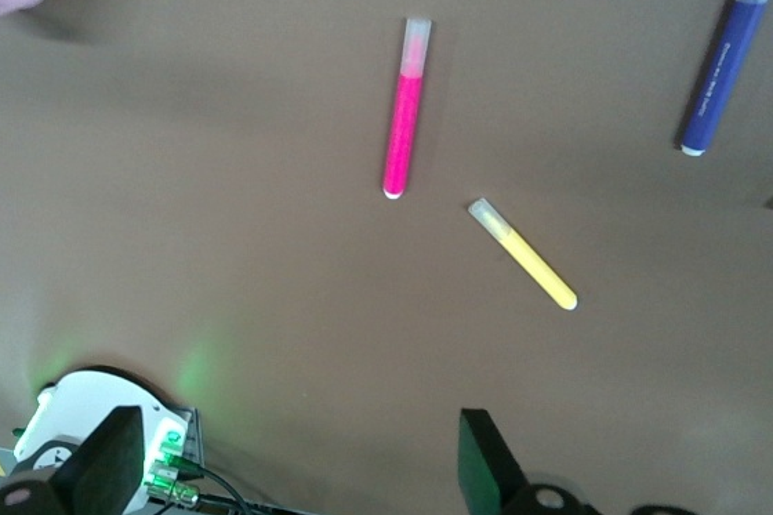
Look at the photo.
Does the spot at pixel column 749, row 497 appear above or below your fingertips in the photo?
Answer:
below
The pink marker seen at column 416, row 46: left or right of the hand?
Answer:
right
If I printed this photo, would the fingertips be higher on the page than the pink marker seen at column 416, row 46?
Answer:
no
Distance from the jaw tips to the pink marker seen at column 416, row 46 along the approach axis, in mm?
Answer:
201 mm
